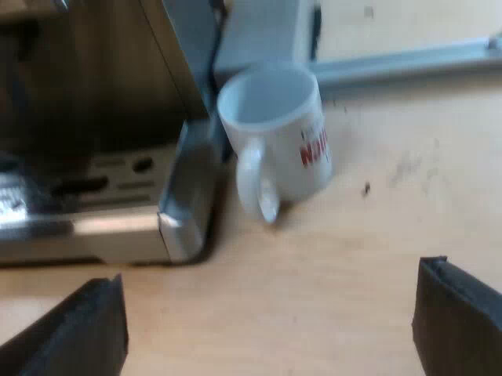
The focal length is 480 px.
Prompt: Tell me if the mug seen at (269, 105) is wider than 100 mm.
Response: no

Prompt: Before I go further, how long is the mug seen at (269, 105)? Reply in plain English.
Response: The true length of the mug seen at (269, 105), not its pixel size, is 113 mm.

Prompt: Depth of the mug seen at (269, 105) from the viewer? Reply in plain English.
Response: Looking through the camera, the mug seen at (269, 105) is about 402 mm away.

